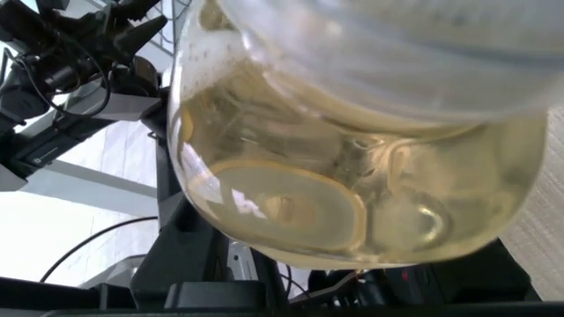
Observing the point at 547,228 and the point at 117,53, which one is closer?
the point at 547,228

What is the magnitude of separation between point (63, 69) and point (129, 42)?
100 mm

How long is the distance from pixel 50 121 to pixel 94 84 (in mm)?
97

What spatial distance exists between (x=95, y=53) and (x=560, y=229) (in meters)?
0.552

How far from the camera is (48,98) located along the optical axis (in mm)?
384

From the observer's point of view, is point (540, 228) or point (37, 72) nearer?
point (540, 228)

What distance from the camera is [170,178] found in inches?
19.02

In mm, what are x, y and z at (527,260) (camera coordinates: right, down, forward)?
(227, 94, 262)

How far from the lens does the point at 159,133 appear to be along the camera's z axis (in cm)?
49.6

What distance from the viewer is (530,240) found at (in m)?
0.266

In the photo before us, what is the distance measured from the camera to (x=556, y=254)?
9.92 inches

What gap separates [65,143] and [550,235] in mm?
614

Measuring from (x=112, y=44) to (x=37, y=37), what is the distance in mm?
86

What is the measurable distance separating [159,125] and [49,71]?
15.7cm

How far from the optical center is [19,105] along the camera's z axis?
0.375 metres

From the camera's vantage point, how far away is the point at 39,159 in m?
0.436

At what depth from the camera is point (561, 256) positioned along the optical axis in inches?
9.83

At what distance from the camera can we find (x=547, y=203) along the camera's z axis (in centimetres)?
26.7

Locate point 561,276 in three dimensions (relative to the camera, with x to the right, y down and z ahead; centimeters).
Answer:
(24.2, 10.2, 24.6)

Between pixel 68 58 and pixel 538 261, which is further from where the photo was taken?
pixel 68 58

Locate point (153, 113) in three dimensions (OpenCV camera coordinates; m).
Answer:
(-0.205, -0.073, 0.460)
